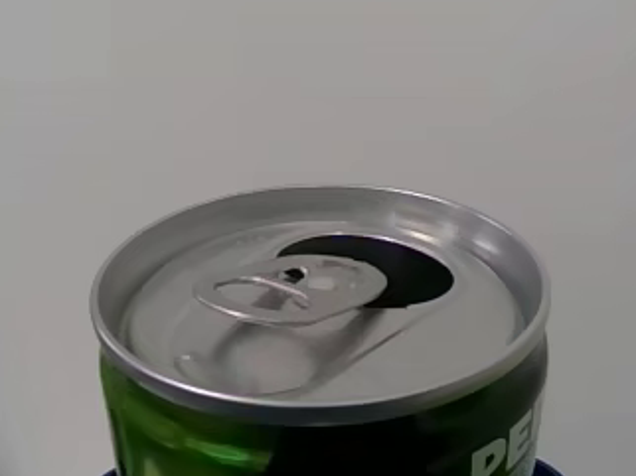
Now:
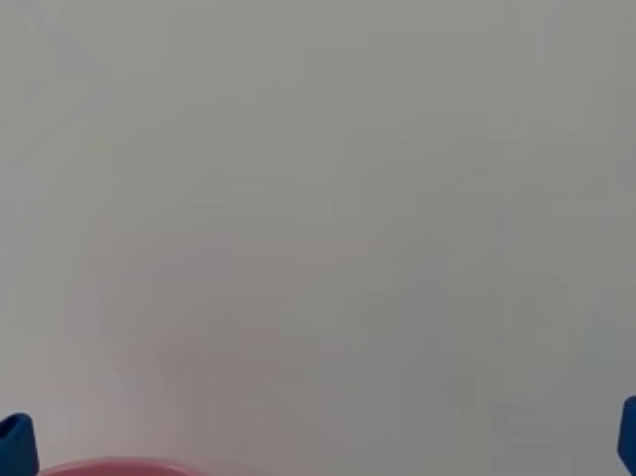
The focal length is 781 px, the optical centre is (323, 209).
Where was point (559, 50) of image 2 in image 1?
[627, 140]
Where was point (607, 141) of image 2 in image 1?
out of view
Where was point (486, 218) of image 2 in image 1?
[569, 280]
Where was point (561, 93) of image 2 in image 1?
[630, 176]
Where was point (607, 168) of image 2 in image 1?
out of view
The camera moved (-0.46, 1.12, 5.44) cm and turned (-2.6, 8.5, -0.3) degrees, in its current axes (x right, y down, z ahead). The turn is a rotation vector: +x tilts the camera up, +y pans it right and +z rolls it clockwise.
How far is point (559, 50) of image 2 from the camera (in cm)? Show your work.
Same point in image 1: (627, 140)
Lens distortion: small
With the camera's turn undone = (627, 140) rotated by (2.6, -8.5, 0.3) degrees = (502, 109)
Parallax in y = 109 − 50 = 59 px
Pixels from centre = 109 − 209 = -100 px
Depth = (focal length × move down − pixels from centre × move ahead) / parallax = (781 × 1.12 − (-100) × 5.44) / 59 = (874.72 − (-544)) / 59 = 1418.72 / 59 = 24.0 cm
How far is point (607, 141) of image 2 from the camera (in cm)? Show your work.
Same point in image 1: out of view, so can't triangulate
Depth ≈ 23.3 cm
